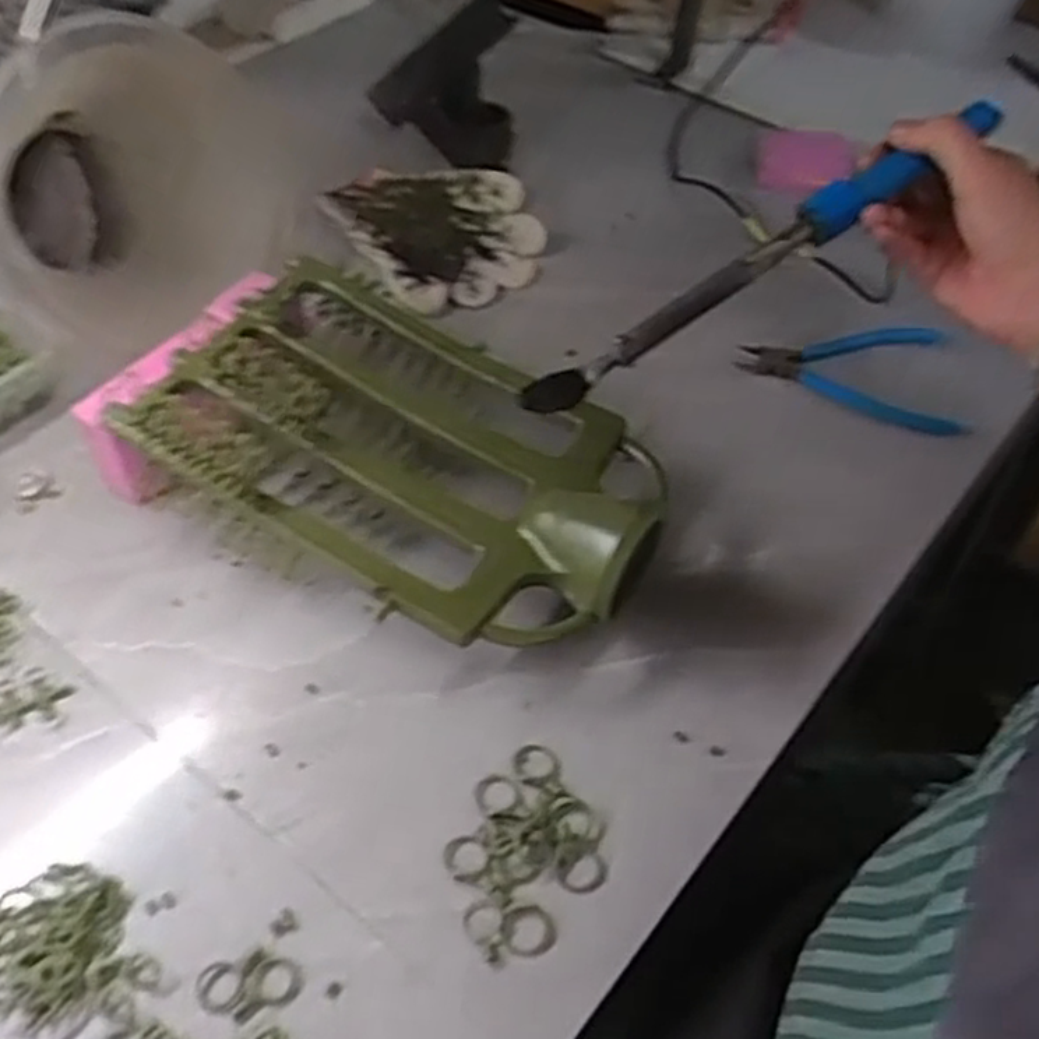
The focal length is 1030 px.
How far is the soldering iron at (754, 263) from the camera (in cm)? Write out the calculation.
Edge pixels: (532, 412), (992, 102)
Actual size parallel to the image plane ≈ 28.6 cm
Apparent size = √((992 - 532)² + (412 - 102)²) = 555 px
Distance = focal length × actual size / apparent size = 1030 × 28.6 / 555 = 53.1 cm
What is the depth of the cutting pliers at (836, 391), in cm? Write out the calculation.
Edge pixels: (740, 347), (968, 432)
Actual size parallel to the image plane ≈ 17.0 cm
Apparent size = √((968 - 740)² + (432 - 347)²) = 243 px
Distance = focal length × actual size / apparent size = 1030 × 17.0 / 243 = 72.1 cm
